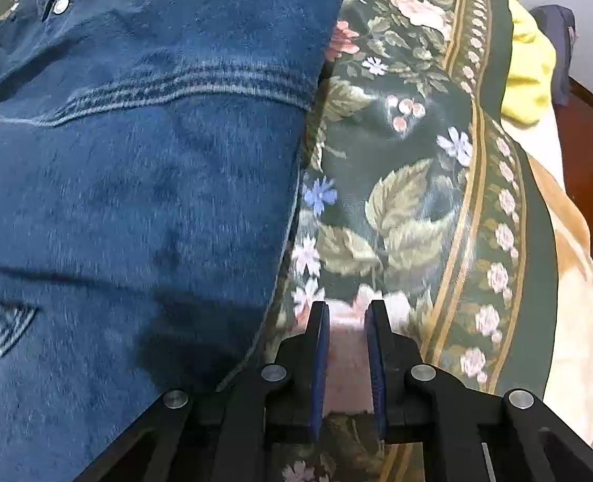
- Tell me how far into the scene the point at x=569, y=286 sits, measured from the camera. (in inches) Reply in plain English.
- The point at x=569, y=286 is at a depth of 4.8 inches.
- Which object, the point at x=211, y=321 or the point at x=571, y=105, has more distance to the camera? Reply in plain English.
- Given the point at x=211, y=321 and the point at x=571, y=105, the farther one from the lens is the point at x=571, y=105.
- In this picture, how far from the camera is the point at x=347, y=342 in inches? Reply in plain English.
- The image puts the point at x=347, y=342 at a depth of 4.7 inches.
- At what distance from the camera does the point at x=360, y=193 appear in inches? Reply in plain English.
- The estimated depth of the point at x=360, y=193 from the camera is 5.3 inches.
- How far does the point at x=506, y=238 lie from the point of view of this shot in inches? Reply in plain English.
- The distance from the camera to the point at x=506, y=238 comes out to 4.7 inches.
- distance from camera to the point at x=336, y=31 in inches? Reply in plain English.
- The distance from the camera to the point at x=336, y=31 comes out to 6.2 inches.
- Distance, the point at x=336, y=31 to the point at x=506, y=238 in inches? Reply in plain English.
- Between the point at x=336, y=31 and the point at x=506, y=238, the distance is 5.8 inches.
